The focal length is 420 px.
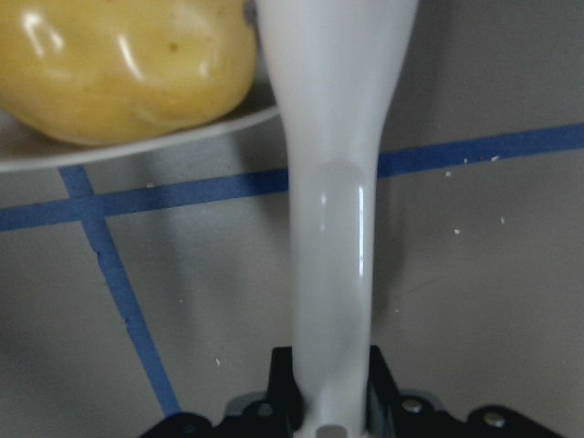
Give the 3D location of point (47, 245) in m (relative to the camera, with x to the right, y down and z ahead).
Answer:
(-0.101, 0.011, 0.174)

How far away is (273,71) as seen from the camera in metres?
0.107

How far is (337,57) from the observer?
9.9cm

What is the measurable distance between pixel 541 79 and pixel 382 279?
0.097 m

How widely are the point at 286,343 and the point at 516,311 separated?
109 mm

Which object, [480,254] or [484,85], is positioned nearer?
[484,85]

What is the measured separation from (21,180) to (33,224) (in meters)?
0.019

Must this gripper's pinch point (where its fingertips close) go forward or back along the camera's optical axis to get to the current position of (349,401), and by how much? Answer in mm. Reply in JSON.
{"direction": "back", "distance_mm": 34}

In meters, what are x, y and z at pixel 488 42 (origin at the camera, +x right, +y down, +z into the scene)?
(0.066, -0.060, 0.142)

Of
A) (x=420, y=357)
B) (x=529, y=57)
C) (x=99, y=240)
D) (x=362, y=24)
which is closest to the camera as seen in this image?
(x=362, y=24)

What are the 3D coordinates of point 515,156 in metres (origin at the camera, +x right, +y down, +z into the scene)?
(0.085, -0.024, 0.161)

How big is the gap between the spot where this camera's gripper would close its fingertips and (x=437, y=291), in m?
0.066

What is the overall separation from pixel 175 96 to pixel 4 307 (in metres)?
0.146

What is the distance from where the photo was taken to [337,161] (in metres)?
0.108

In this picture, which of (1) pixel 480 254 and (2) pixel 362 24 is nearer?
(2) pixel 362 24

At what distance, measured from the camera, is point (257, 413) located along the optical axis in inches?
4.37

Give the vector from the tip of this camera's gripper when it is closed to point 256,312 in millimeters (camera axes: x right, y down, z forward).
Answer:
(-29, -16, 33)

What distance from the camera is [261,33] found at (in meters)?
0.107

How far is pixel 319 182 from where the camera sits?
0.361 feet

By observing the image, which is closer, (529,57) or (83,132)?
(83,132)

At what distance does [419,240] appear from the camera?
178 millimetres

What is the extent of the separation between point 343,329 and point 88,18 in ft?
0.335

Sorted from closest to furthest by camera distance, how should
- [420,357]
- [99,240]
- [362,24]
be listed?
1. [362,24]
2. [99,240]
3. [420,357]

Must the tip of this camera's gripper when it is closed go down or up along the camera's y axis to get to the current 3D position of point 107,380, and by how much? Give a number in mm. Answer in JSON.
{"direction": "down", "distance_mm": 22}

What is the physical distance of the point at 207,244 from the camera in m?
0.176

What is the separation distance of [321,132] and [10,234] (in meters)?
0.141

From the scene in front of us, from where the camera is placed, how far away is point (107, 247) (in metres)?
0.175
